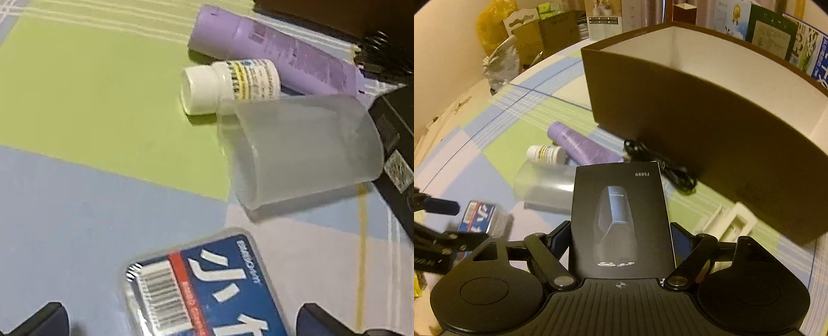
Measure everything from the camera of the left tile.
What's the distance to the frosted plastic cup at (301, 153) from the camera position?
(a) 45 mm
(b) 189 mm
(c) 22 mm
(d) 92 mm
b
Please tell me whether the small white bottle at (231, 86) or the spot at (136, 314) is farther from the camera.
(a) the small white bottle at (231, 86)
(b) the spot at (136, 314)
a
The spot at (384, 189) closer than 90 mm to the lens?
(a) No
(b) Yes
a
i need the depth for the purple tube at (274, 49)
(a) 124 mm
(b) 225 mm
(c) 408 mm
b
If I'm looking through this camera, how far away is the spot at (166, 117)?
(a) 460 mm
(b) 973 mm
(c) 2058 mm
(d) 217 mm
d
